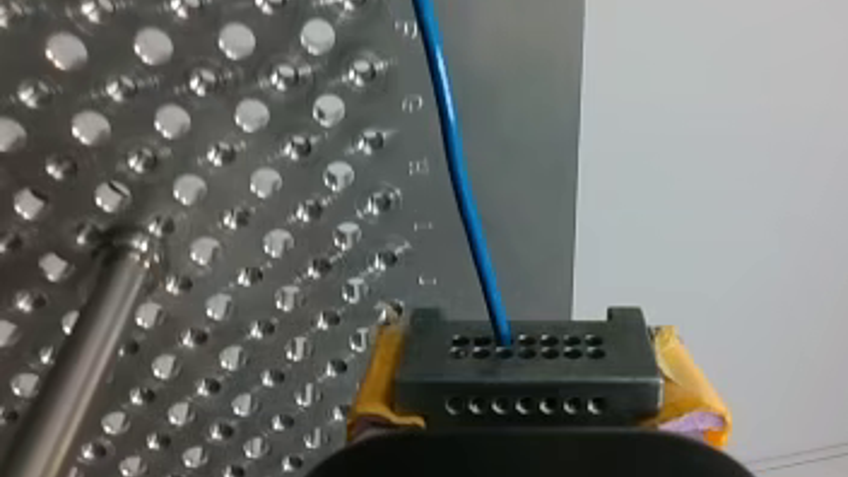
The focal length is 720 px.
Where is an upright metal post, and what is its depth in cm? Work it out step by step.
Position in the image: (66, 384)
Edge pixels: (49, 375), (93, 395)
Apparent size = √((93 - 49)² + (395 - 375)²) = 48 px
True size ≈ 1.0 cm
Distance from the camera = focal length · true size / apparent size = 720 · 1.0 / 48 = 15.0 cm
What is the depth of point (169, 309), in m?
0.219
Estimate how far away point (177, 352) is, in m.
0.227
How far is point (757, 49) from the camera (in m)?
0.915
